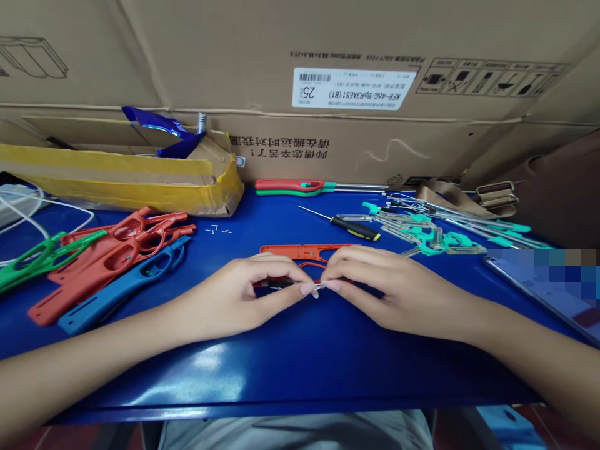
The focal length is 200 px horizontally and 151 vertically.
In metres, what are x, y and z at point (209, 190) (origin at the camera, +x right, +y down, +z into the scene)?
(-0.120, -0.060, 0.260)

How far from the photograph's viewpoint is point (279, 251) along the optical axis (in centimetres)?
28.9

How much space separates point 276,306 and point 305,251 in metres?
0.14

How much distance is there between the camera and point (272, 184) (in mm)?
372

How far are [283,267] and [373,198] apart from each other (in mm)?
319

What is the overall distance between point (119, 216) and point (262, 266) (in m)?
0.32

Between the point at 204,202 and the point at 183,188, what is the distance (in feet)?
0.12

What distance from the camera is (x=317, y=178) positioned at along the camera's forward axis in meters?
0.40

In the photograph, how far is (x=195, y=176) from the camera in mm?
240

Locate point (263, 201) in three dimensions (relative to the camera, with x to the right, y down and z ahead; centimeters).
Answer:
(-7.1, -6.0, 37.7)

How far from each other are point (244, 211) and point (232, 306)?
234mm

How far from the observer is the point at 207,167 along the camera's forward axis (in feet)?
0.74

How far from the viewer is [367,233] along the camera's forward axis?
1.032ft

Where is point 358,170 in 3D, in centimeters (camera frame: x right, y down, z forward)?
(11.0, -13.6, 38.7)

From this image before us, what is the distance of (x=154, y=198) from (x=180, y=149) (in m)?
0.11

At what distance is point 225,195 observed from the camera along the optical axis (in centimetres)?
29.0

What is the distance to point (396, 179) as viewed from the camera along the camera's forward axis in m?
0.42

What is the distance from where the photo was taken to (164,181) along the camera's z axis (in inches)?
9.58
